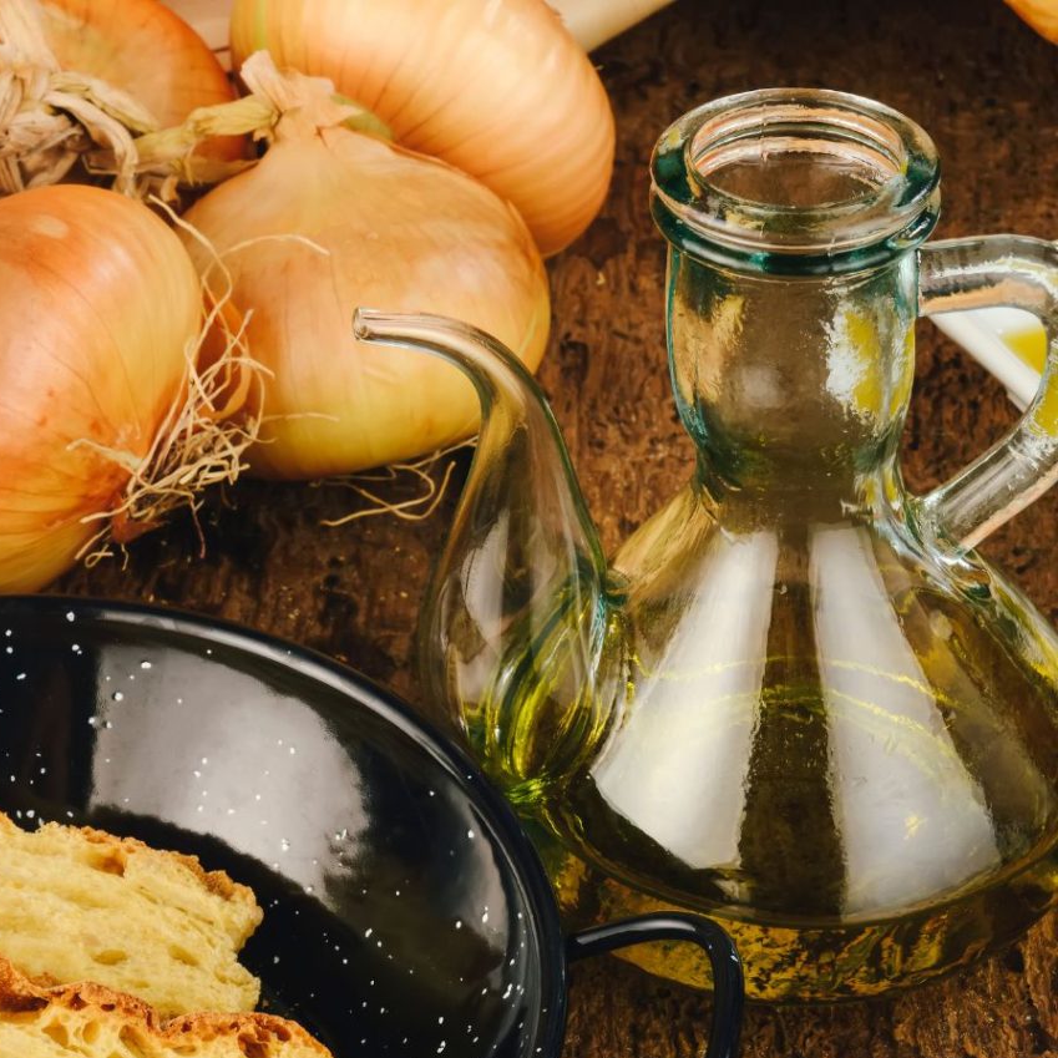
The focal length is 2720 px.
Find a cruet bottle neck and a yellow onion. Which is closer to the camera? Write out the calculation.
Cruet bottle neck: at (793, 293), depth ≈ 45.3 cm
Yellow onion: at (350, 261), depth ≈ 63.6 cm
Comparison: 45.3 < 63.6
Answer: cruet bottle neck
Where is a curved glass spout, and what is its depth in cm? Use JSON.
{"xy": [515, 578], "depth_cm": 51.8}
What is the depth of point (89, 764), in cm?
54.8
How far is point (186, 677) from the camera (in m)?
0.54
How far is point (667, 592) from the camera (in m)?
0.50
